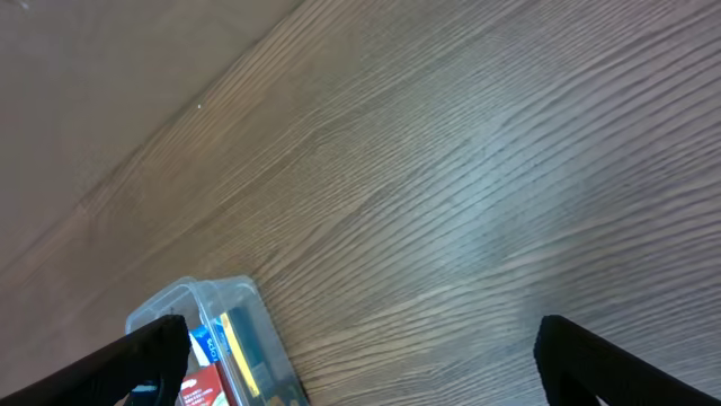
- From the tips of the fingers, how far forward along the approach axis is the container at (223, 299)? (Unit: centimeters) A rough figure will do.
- Something like 28 centimeters.
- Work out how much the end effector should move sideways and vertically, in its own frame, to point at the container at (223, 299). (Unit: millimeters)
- Go 164 millimeters to the left and 220 millimeters down.
